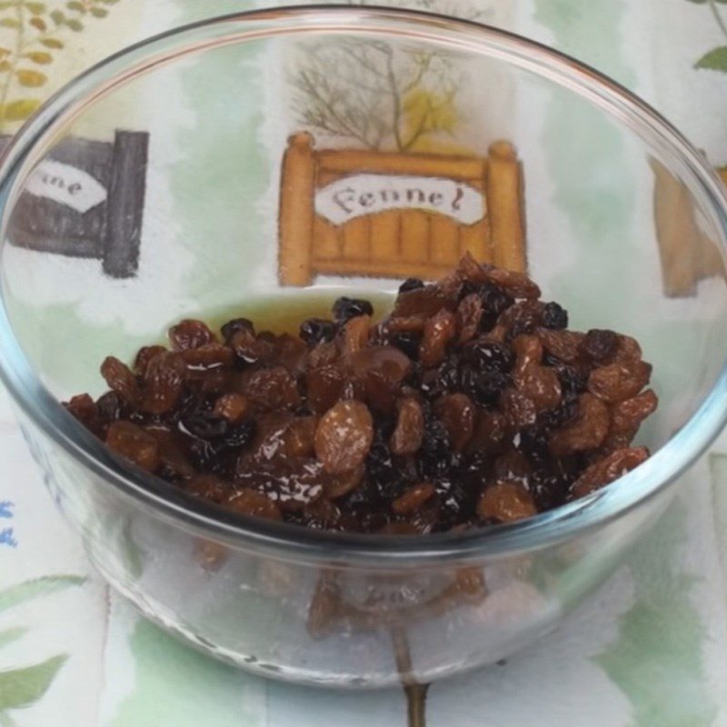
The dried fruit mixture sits 445mm from the camera.
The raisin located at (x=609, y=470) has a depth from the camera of 434mm.
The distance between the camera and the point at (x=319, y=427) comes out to 430mm.
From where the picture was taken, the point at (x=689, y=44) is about 617mm away.
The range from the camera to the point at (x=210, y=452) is 443mm.
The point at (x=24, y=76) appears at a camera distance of 582mm.
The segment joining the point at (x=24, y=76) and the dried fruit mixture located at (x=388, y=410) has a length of 200mm.
